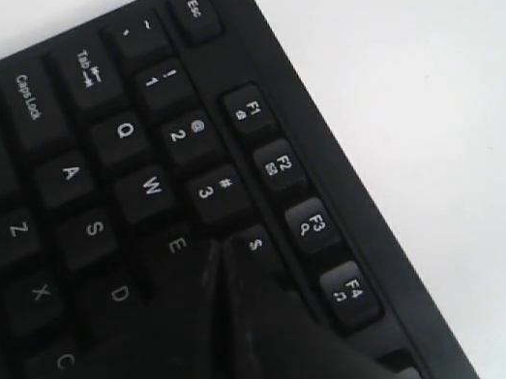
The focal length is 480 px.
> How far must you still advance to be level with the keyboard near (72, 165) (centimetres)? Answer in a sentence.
Along the tool axis, the keyboard sits beyond the tool tip by 2.8 centimetres.
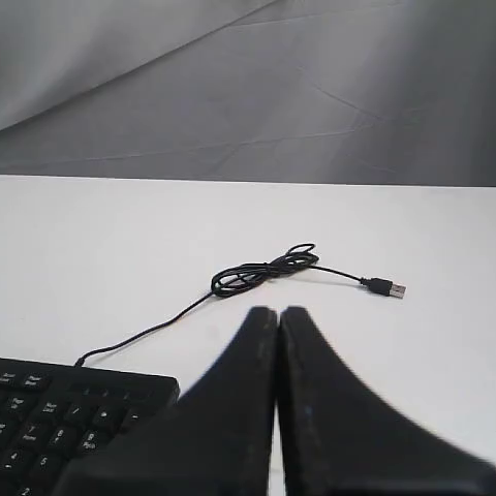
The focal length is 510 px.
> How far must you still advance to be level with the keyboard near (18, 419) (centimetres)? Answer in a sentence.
Along the tool axis, the keyboard near (18, 419) sits beyond the tool tip by 16.6 centimetres.
